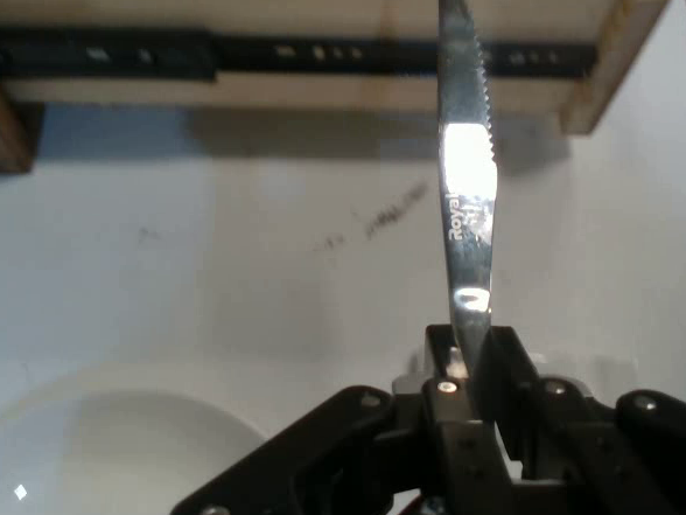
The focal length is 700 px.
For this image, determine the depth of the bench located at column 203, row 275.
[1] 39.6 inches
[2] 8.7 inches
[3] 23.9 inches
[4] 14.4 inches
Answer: 4
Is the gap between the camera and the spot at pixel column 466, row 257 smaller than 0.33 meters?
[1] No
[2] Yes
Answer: 2
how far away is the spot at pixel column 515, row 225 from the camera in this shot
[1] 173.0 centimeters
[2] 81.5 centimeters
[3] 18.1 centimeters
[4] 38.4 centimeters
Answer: 4
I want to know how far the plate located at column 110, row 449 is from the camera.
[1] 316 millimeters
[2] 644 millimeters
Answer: 1
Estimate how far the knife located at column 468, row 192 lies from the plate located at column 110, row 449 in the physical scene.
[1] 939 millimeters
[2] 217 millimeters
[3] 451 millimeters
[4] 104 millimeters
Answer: 2
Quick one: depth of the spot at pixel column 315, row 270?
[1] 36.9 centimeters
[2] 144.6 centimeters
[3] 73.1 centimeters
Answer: 1
